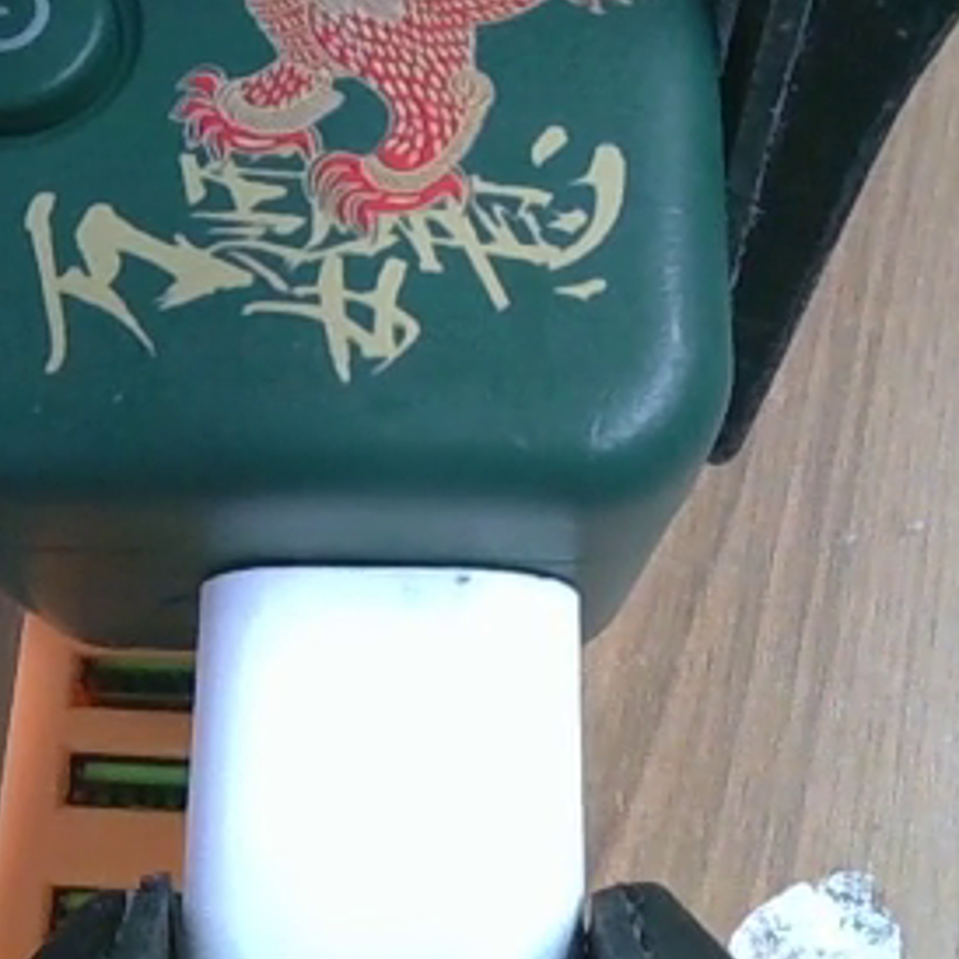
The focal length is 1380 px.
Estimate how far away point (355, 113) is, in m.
0.082
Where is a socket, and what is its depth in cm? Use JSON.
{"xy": [274, 120], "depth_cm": 8.2}
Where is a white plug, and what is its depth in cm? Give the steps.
Location: (379, 925)
Opposite edges: (182, 916), (577, 920)
Apparent size = √((577 − 182)² + (920 − 916)²) = 395 px
Real size ≈ 2.5 cm
Distance from the camera = focal length × real size ÷ apparent size = 1380 × 2.5 ÷ 395 = 8.7 cm
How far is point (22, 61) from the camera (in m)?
0.082
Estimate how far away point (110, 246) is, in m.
0.080
